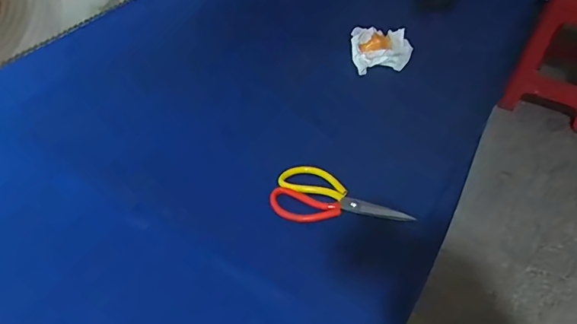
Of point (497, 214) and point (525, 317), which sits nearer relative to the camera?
point (525, 317)

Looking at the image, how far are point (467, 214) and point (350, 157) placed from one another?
470 mm

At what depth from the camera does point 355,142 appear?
120.4 centimetres

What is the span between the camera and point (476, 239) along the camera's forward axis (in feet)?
4.760

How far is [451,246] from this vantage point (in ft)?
4.776

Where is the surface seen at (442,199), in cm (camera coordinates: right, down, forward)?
(44.2, 10.8, 126.2)

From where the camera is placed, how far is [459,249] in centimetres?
146.0

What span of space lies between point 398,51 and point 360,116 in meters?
0.215

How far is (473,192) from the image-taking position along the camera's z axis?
1429 millimetres

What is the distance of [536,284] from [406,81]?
32.46 inches

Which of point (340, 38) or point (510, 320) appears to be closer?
point (340, 38)

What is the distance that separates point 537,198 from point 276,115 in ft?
3.230

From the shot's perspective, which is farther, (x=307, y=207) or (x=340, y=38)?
(x=340, y=38)

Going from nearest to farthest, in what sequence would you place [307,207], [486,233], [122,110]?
1. [307,207]
2. [122,110]
3. [486,233]

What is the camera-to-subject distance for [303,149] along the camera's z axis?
4.245ft

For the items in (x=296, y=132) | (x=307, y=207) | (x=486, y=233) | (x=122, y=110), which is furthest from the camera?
(x=486, y=233)

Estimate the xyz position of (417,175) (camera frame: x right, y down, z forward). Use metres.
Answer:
(0.361, 0.037, 1.231)

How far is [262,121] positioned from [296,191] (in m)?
0.604

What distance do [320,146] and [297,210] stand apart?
0.616m

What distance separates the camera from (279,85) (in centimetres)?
113.8

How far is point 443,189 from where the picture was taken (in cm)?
123.3

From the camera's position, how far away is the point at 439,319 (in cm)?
132.1

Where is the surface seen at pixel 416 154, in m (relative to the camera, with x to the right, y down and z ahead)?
(0.338, -0.019, 1.160)
